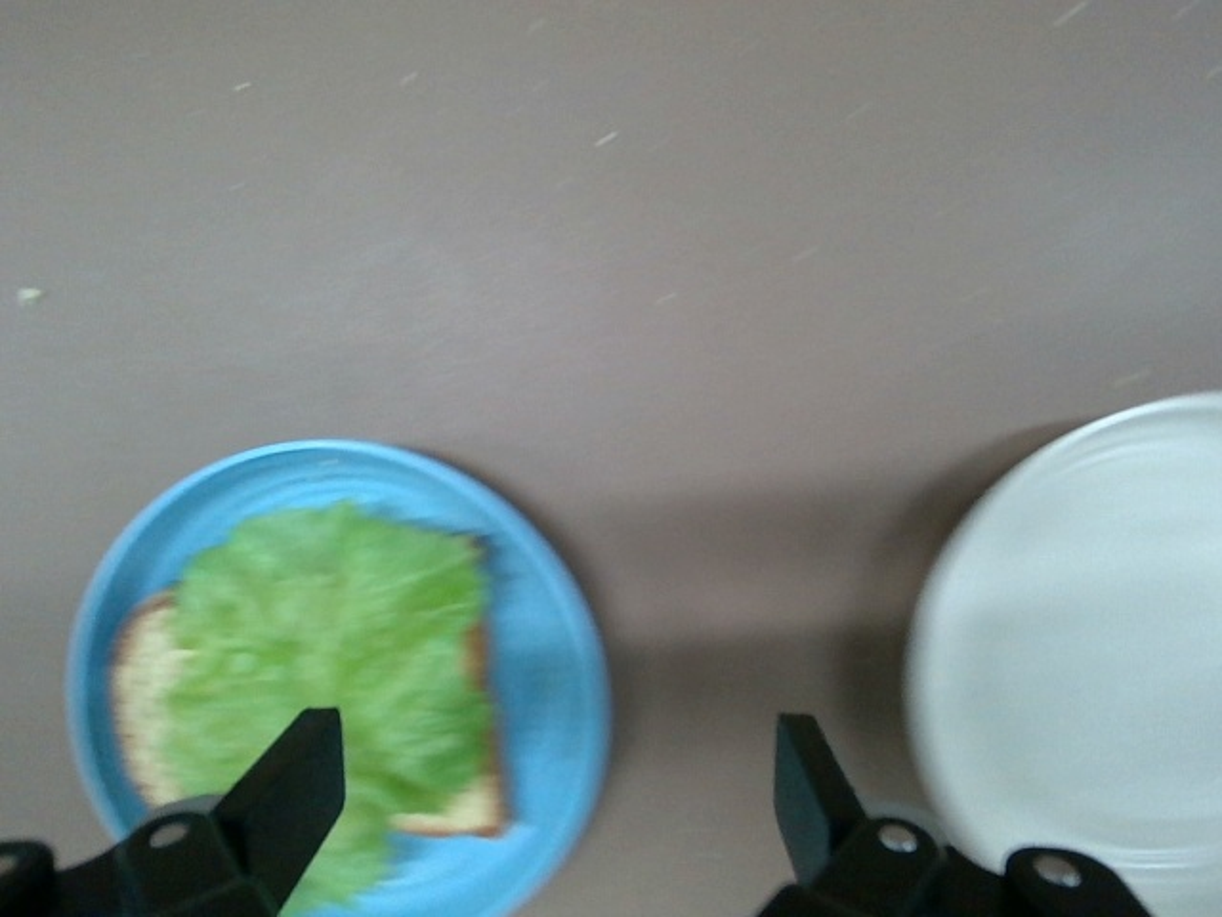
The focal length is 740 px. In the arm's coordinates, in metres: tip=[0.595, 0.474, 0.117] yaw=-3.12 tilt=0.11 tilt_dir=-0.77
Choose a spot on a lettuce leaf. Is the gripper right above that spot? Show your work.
Lettuce leaf: at (337, 606)
Going straight down, the gripper lands at: (609, 608)
Offset right in the image ≈ -0.090 m
Offset up in the image ≈ 0.009 m
Image right, in the arm's axes = (cos(yaw), sin(yaw)) = (cos(-3.12), sin(-3.12)) = (-1.000, -0.022)
Image up, in the arm's axes = (-sin(yaw), cos(yaw)) = (0.022, -1.000)
Move = offset right × image right + offset up × image up = -0.090 × (-1.000, -0.022) + 0.009 × (0.022, -1.000) = (0.090, -0.007) m
New position = tip + move = (0.595, 0.474) + (0.090, -0.007) = (0.685, 0.467) m
Distance to move = √(0.090² + (-0.007)²) = 0.090 m
Lined up (within 0.02 m)? 0.090 ≥ 0.02, so no
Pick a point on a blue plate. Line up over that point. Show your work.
Blue plate: at (548, 667)
Going straight down, the gripper lands at: (609, 608)
Offset right in the image ≈ -0.020 m
Offset up in the image ≈ -0.018 m
Image right, in the arm's axes = (cos(yaw), sin(yaw)) = (cos(-3.12), sin(-3.12)) = (-1.000, -0.022)
Image up, in the arm's axes = (-sin(yaw), cos(yaw)) = (0.022, -1.000)
Move = offset right × image right + offset up × image up = -0.020 × (-1.000, -0.022) + (-0.018) × (0.022, -1.000) = (0.020, 0.018) m
New position = tip + move = (0.595, 0.474) + (0.020, 0.018) = (0.615, 0.492) m
Distance to move = √(0.020² + 0.018²) = 0.027 m
Already lined up (within 0.02 m)? 0.027 ≥ 0.02, so no
